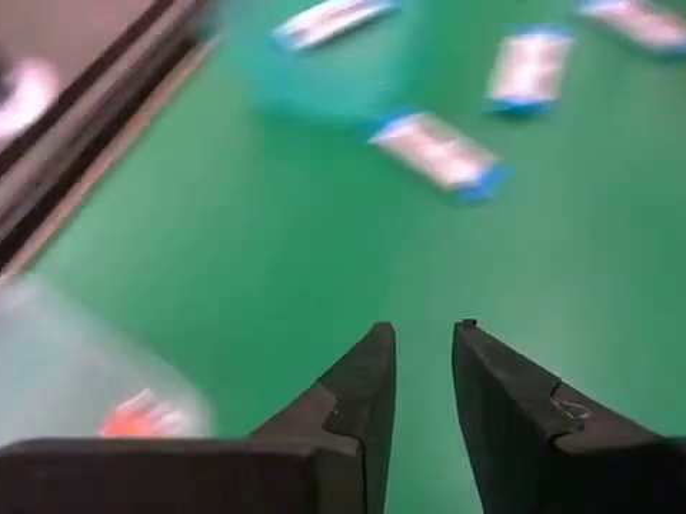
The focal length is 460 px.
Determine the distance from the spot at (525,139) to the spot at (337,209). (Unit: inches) 5.8
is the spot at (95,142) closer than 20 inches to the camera yes
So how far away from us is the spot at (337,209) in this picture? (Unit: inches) 12.6
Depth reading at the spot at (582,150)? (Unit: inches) 12.7
